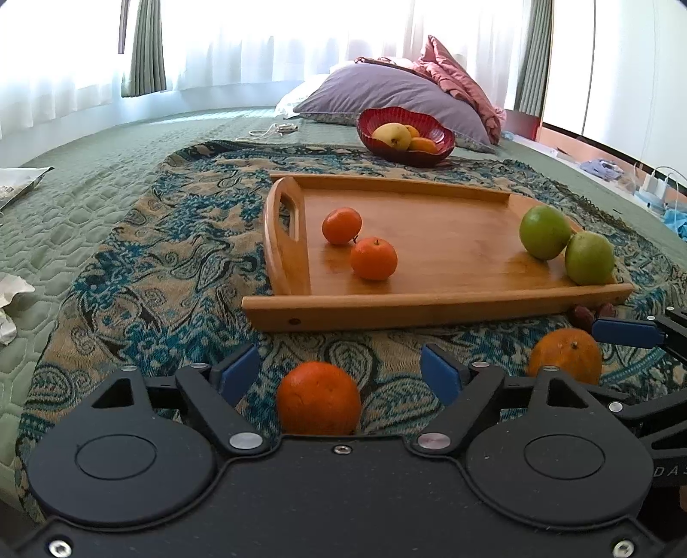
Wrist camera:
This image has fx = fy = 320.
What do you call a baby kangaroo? A joey
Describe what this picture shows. A black gripper reaches over a bed covered with a patterned cloth, where a wooden tray, a red bowl and loose pieces of fruit are laid out in front of some pillows.
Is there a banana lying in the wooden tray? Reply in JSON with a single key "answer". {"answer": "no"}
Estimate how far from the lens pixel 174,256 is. approx. 265 mm
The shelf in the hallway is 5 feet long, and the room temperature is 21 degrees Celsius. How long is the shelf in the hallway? The shelf in the hallway is 5 feet long.
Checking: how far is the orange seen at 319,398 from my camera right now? approx. 131 mm
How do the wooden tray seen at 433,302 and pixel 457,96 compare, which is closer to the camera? the wooden tray seen at 433,302
